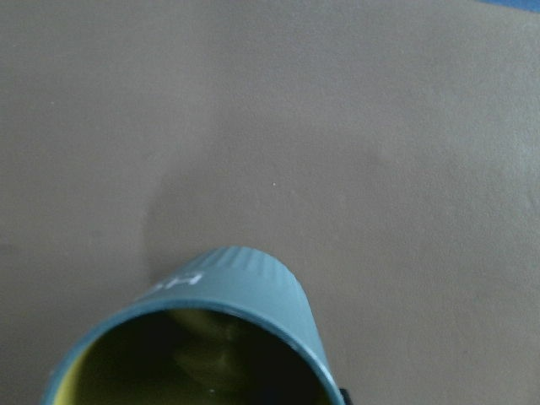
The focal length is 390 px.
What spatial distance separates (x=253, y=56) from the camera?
0.637ft

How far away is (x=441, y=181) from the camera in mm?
196

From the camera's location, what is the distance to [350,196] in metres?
0.197

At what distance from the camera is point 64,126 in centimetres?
19.7

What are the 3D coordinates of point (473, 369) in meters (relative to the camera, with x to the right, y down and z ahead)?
(0.104, 0.086, 0.200)

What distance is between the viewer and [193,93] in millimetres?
195

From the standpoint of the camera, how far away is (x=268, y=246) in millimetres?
198

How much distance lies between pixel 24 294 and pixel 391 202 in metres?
0.194

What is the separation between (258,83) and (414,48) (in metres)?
0.079

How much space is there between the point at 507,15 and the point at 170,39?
16.7 cm

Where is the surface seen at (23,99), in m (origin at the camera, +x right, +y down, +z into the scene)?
(-0.126, -0.051, 0.197)

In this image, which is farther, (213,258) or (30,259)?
(30,259)

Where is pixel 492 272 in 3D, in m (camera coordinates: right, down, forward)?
(0.112, 0.036, 0.197)

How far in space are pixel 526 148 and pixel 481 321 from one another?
90 mm

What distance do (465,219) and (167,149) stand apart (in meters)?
0.154

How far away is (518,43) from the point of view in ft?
0.629

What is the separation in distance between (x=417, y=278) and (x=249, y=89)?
12.7cm

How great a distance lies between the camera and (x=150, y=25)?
0.637 feet

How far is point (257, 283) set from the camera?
0.149 metres

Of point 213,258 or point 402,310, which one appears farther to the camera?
point 402,310
